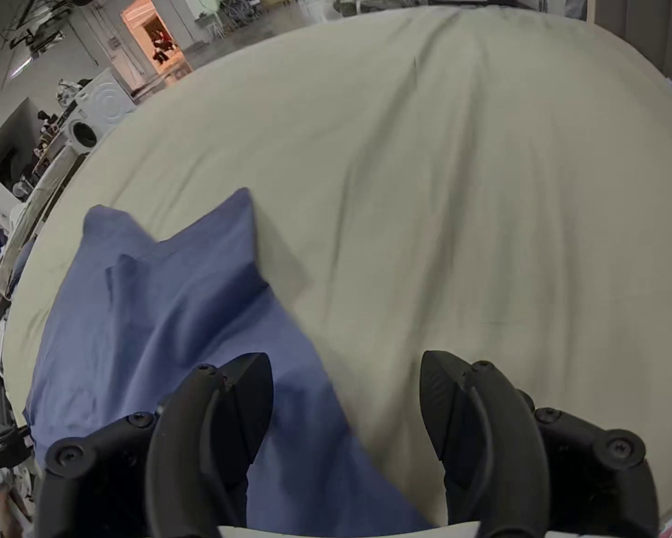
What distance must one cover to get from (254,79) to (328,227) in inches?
14.71

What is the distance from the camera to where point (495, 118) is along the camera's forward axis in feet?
0.562

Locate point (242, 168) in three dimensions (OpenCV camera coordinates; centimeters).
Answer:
(-9.0, -9.4, 22.7)

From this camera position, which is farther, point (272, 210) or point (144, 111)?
point (144, 111)

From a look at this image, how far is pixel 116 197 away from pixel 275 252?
0.359 metres

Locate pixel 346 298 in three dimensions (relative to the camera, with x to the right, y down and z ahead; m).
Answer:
(0.006, 0.016, 0.143)

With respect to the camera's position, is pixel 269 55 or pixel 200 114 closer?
pixel 200 114

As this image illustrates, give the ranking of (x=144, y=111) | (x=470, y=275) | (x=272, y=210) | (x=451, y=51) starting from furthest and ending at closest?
(x=144, y=111)
(x=451, y=51)
(x=272, y=210)
(x=470, y=275)

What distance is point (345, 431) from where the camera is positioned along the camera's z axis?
0.360 ft

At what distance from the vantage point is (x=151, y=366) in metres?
0.140

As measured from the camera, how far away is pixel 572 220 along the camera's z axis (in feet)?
0.389

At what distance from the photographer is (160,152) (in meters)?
0.329

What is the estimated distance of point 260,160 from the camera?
0.735 feet

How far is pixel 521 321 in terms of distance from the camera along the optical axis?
10.9cm

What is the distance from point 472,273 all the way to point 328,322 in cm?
8.2

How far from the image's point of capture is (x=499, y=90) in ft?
0.614

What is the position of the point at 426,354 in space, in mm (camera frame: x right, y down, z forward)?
(38, 37, 103)

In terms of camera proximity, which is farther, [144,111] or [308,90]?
[144,111]

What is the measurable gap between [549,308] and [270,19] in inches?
256.20

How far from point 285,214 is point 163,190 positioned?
0.639ft

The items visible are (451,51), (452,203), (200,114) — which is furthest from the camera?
(200,114)

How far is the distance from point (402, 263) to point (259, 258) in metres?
0.094

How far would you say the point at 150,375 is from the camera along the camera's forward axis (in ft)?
0.456
